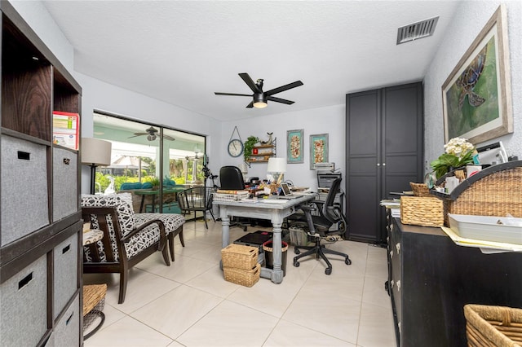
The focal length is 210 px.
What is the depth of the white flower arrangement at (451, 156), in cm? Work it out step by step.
Edge pixels: (431, 168), (474, 146)
True size: about 31.6 cm
Size in the image = sqrt((474 - 431)^2 + (168 - 146)^2) = 48 px
Depth = focal length * true size / size in the image = 210 * 31.6 / 48 = 138.2 cm
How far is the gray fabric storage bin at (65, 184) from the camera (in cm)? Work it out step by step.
Edge pixels: (59, 147), (59, 220)
True size: about 35.1 cm
Size in the image = 220 - 147 = 73 px
Depth = focal length * true size / size in the image = 210 * 35.1 / 73 = 101.0 cm
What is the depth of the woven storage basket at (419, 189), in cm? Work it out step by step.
Edge pixels: (410, 182), (431, 194)
True size: about 19.3 cm
Size in the image = sqrt((431 - 410)^2 + (194 - 182)^2) = 24 px
Depth = focal length * true size / size in the image = 210 * 19.3 / 24 = 168.9 cm
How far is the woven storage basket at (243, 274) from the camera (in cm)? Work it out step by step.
Edge pixels: (223, 277), (260, 274)
True size: about 38.3 cm
Size in the image = sqrt((260 - 223)^2 + (277 - 274)^2) = 37 px
Depth = focal length * true size / size in the image = 210 * 38.3 / 37 = 217.4 cm
